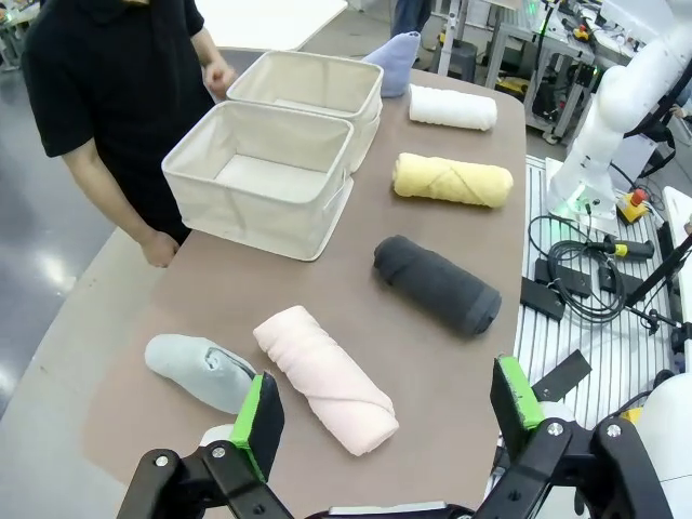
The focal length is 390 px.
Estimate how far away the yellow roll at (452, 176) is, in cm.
74.0
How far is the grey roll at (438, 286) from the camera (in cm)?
59.9
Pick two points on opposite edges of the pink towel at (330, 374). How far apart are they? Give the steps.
Physical size ≈ 7.6 cm
Endpoints: (307, 397), (349, 357)
Size in the image = √((349 - 307)² + (397 - 357)²) = 58 px
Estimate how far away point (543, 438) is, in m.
0.080
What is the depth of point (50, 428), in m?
1.205
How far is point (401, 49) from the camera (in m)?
0.822
